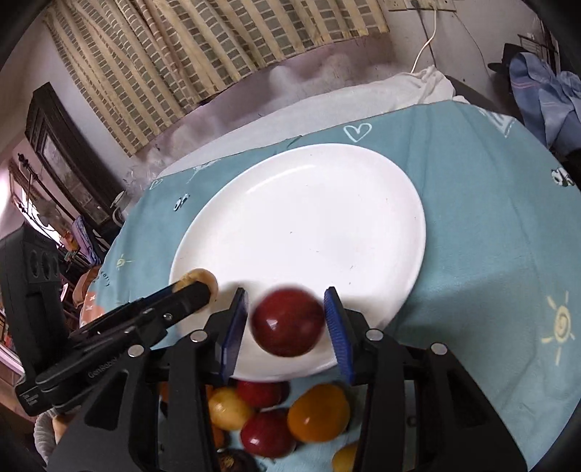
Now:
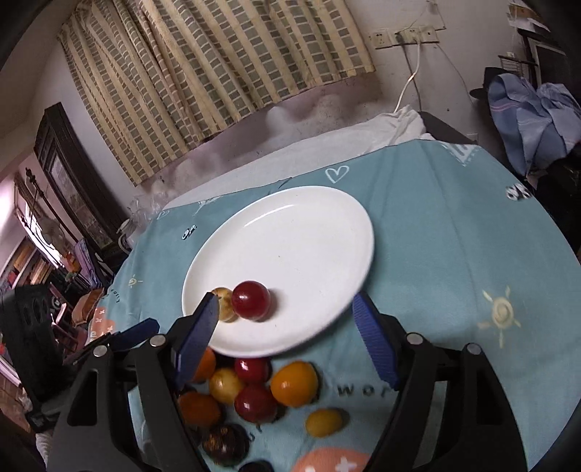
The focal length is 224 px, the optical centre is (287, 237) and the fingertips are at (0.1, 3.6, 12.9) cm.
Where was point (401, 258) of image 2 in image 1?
[455, 243]
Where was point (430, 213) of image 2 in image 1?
[484, 188]
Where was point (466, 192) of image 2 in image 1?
[515, 168]
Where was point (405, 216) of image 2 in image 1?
[454, 189]
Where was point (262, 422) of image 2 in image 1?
[277, 457]
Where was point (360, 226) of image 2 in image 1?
[400, 195]
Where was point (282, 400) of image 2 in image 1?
[303, 438]
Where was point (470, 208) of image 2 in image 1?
[523, 187]
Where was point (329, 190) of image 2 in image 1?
[353, 149]
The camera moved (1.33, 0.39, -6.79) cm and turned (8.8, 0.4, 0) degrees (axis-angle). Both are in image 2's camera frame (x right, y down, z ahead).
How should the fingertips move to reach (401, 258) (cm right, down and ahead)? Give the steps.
In image 1: (455, 243)
Lens distortion: too large to triangulate
Depth ≈ 20.2 cm
Right of the camera ≈ 11.4 cm
Down from the camera ≈ 2.1 cm
Offset = (right, down, depth) - fingertips = (11.4, 2.1, 20.2) - (0.1, 3.6, 12.9) = (11.3, -1.5, 7.3) cm
Between the fingers? no
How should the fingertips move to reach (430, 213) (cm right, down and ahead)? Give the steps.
In image 1: (484, 188)
Lens distortion: too large to triangulate
Depth ≈ 20.8 cm
Right of the camera ≈ 15.7 cm
Down from the camera ≈ -2.6 cm
Offset = (right, down, depth) - fingertips = (15.7, -2.6, 20.8) - (0.1, 3.6, 12.9) = (15.6, -6.2, 7.9) cm
Between the fingers? no
